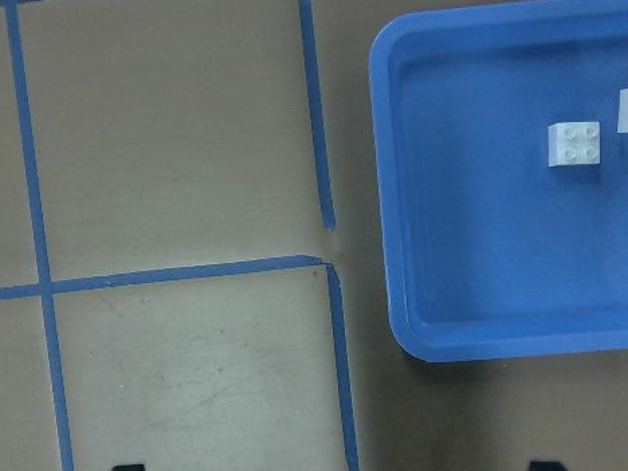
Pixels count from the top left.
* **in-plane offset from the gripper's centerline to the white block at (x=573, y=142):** 19.9 cm right, then 10.0 cm up
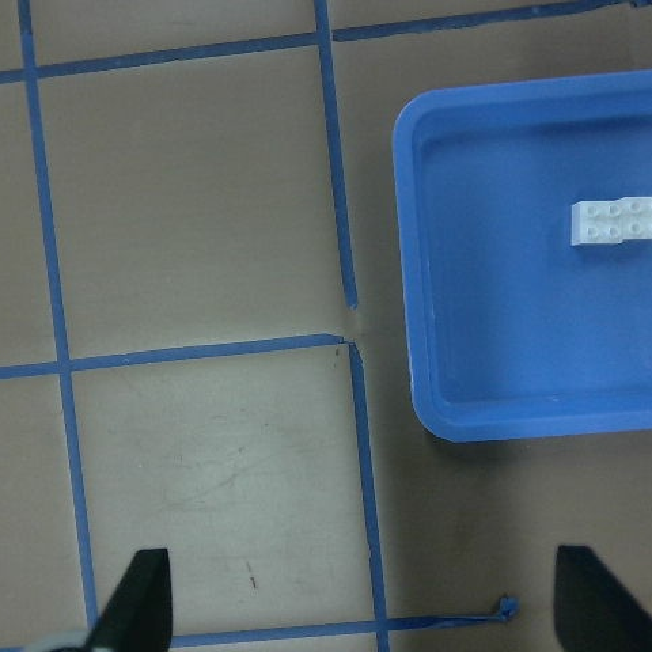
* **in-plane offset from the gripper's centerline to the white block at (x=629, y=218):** 22.0 cm right, then 10.5 cm up
